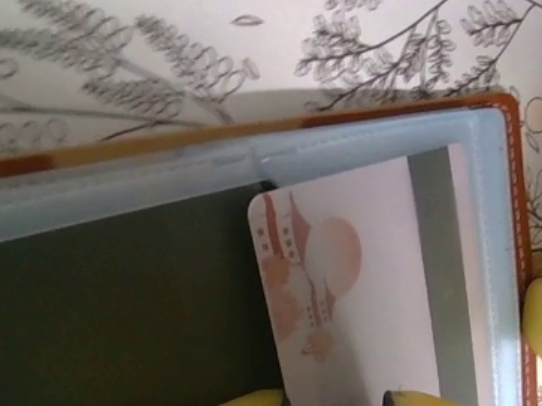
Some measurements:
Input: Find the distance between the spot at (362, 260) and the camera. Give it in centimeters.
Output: 9.7 cm
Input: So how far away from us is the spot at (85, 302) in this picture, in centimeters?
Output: 8.4 cm
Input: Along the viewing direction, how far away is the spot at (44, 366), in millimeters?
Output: 83 mm
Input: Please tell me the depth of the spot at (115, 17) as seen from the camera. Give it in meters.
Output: 0.090 m
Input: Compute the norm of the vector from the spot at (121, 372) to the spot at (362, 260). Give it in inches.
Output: 1.6 in
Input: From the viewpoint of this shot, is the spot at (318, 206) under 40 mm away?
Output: no
